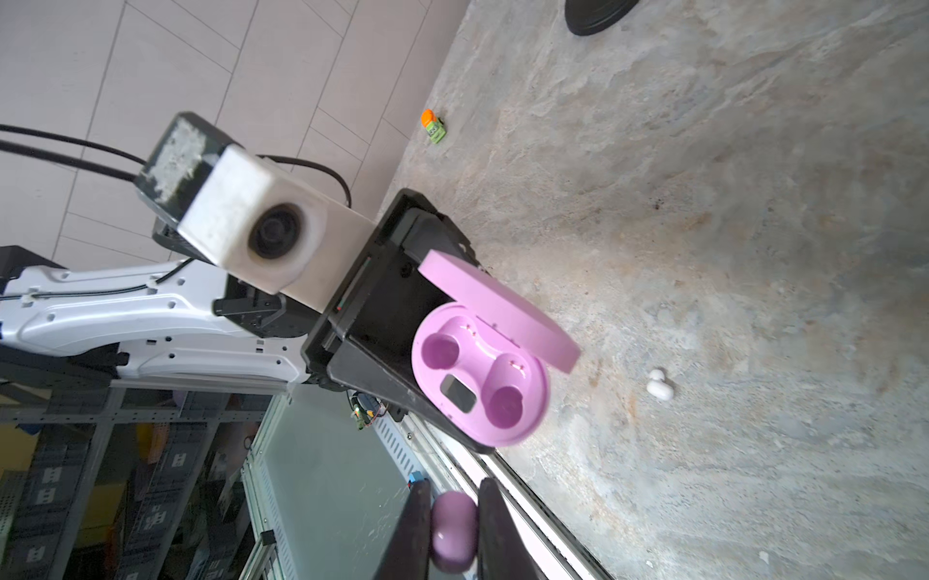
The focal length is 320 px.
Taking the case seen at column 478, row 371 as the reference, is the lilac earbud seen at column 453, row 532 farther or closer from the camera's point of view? Closer.
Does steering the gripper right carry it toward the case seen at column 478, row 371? Yes.
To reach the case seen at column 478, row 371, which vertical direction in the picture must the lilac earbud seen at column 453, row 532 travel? Up.
